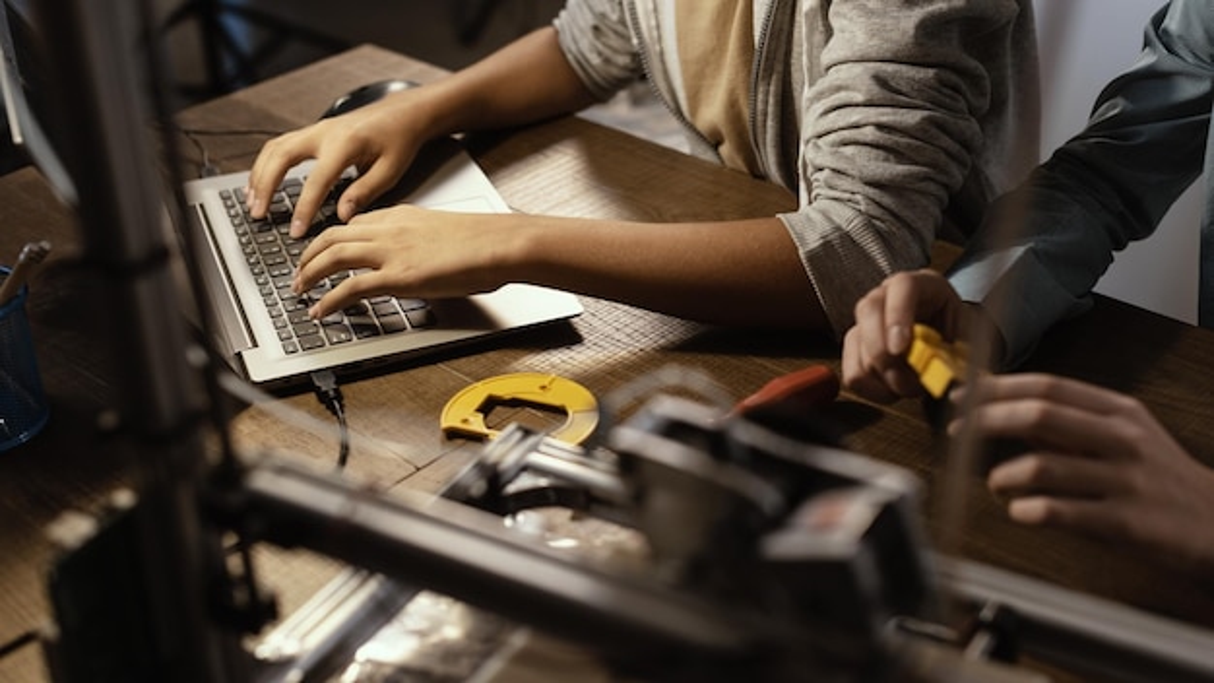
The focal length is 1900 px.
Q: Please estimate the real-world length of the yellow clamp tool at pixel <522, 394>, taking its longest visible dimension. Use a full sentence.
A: The longest measurement of the yellow clamp tool at pixel <522, 394> is around 0.3 ft.
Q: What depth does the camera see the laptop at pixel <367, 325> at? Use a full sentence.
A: From where the picture was taken, the laptop at pixel <367, 325> is about 4.0 ft away.
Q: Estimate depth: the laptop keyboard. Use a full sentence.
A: The laptop keyboard appears at a camera distance of 4.2 ft.
